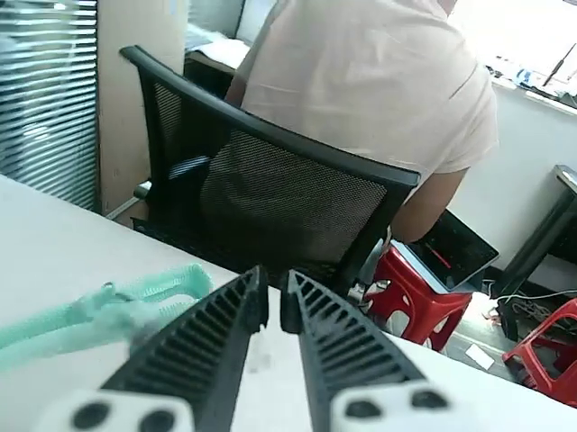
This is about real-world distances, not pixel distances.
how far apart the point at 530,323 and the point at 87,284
around 227.8 cm
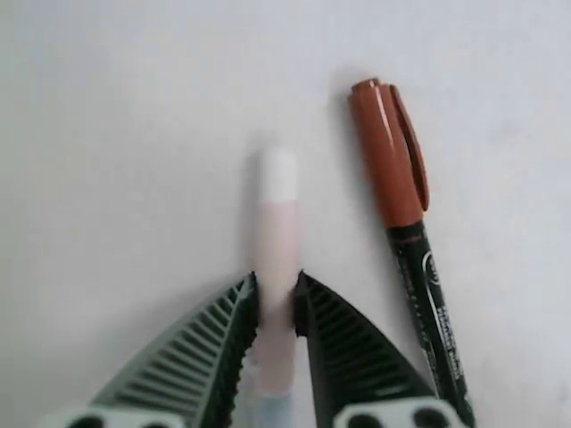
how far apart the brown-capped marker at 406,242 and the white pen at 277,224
around 4.4 cm
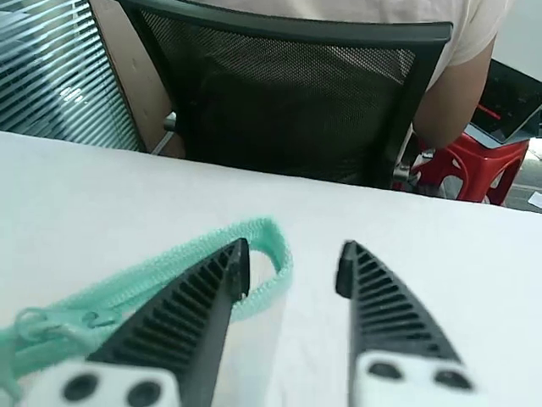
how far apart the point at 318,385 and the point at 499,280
around 21.7 cm
